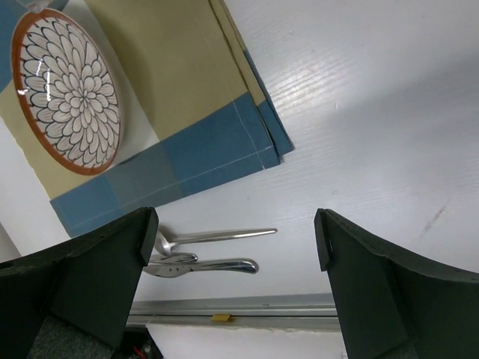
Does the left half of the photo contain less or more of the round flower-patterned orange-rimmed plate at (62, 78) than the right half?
More.

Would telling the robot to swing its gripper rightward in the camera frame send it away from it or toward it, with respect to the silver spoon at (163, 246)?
Away from it.

